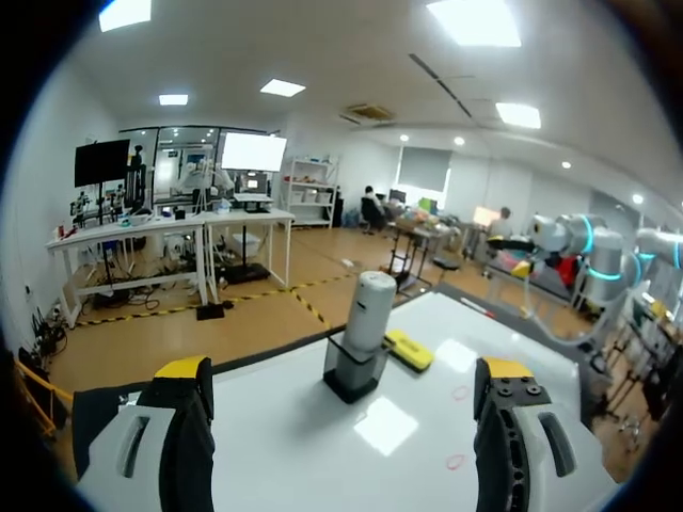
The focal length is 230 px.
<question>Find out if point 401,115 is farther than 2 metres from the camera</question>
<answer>yes</answer>
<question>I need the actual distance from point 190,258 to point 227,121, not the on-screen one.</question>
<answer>approx. 3.92 metres</answer>
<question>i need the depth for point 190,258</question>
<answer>approx. 2.25 metres</answer>
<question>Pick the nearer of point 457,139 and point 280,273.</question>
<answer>point 280,273</answer>
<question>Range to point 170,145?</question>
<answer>approx. 3.47 metres</answer>
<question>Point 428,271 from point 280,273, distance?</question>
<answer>approx. 2.13 metres</answer>
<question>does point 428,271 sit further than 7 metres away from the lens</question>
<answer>no</answer>
